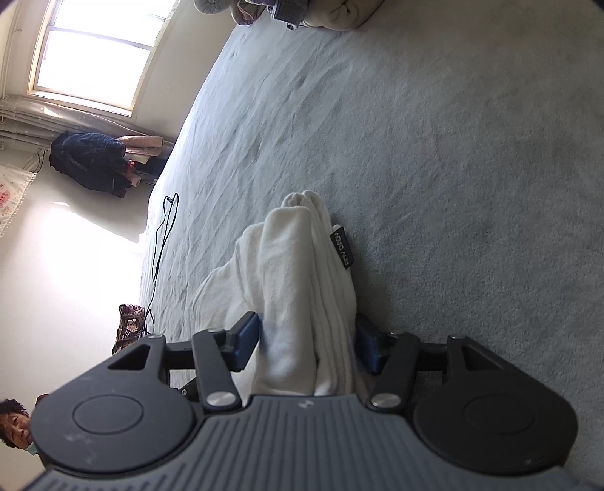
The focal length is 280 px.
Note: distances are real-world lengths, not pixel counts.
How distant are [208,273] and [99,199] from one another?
255.9 centimetres

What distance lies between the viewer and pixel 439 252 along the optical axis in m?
0.12

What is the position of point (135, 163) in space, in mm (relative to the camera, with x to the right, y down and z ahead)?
(-1592, -819, 2220)

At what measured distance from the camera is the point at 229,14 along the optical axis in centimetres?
158.9

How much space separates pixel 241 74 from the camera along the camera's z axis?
1.723 ft

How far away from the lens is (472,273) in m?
0.10

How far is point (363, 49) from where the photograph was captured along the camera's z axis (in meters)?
0.20

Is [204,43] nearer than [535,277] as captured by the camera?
No

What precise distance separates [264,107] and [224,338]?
33.8 centimetres

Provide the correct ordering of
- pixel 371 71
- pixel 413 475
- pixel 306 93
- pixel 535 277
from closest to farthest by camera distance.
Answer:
1. pixel 413 475
2. pixel 535 277
3. pixel 371 71
4. pixel 306 93

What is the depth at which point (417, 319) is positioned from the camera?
0.12 m

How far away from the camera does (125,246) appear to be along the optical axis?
2.09 meters

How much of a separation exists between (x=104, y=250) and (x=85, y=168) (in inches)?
30.98

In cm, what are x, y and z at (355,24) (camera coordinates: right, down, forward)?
(5.0, -22.2, 20.6)

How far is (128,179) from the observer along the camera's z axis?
2.17 m

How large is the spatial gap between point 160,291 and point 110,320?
1.42m

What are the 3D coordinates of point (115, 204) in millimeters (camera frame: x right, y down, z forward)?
(-1800, -435, 2221)

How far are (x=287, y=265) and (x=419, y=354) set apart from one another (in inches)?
2.87

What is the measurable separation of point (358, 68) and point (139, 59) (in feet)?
8.73

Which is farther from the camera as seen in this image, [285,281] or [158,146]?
[158,146]

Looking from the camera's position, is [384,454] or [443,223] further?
[443,223]

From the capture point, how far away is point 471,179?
0.11 meters

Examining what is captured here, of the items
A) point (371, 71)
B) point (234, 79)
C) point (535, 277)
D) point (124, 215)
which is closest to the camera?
point (535, 277)
